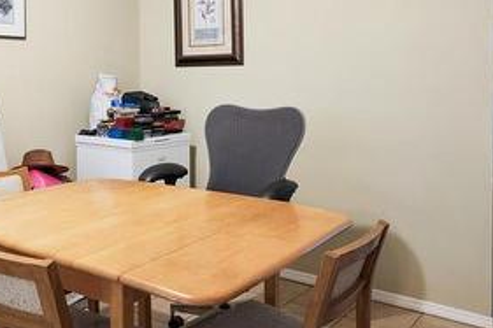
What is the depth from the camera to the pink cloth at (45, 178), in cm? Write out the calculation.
Edges: (30, 184), (61, 180)
Actual span across the line of sight ≈ 16.5 cm
Span in pixels = √((61 - 30)² + (184 - 180)²) = 31 px
Focal length ≈ 540 px
Distance = focal length × actual span / span in pixels = 540 × 16.5 / 31 = 287.4 cm
